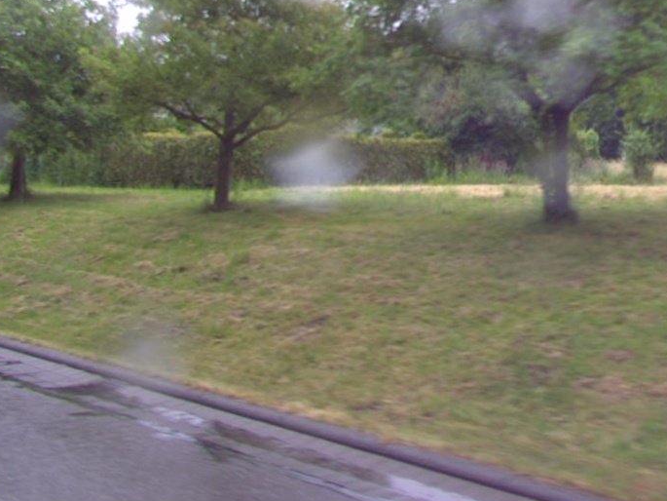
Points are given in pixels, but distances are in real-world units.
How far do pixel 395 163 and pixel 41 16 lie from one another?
424 inches

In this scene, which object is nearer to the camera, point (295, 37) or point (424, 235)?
point (424, 235)

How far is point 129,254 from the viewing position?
45.6ft

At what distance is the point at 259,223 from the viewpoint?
47.1 ft

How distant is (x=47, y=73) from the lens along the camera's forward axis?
70.8ft

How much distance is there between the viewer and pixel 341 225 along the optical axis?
1323cm

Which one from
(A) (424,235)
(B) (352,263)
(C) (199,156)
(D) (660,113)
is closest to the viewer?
(B) (352,263)

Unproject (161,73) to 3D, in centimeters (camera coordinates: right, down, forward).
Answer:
(-250, -260, 1535)

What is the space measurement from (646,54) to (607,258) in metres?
1.88

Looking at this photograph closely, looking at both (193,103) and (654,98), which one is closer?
(654,98)

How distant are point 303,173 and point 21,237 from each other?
10.5 meters

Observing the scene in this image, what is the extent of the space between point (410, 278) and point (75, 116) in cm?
1342

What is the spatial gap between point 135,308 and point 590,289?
17.5ft

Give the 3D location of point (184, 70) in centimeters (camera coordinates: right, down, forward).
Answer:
(-213, -260, 1504)

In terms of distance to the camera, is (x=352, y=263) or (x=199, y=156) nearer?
(x=352, y=263)

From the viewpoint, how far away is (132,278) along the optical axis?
1243 centimetres

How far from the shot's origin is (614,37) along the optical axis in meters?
8.36

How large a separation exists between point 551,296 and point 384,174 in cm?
2058

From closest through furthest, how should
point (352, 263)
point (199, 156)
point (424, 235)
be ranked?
point (352, 263) < point (424, 235) < point (199, 156)

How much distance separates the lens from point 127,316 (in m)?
11.0

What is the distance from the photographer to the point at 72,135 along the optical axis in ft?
79.0

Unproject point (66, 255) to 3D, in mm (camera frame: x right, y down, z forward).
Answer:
(-3566, 28, 14688)

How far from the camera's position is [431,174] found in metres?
29.2
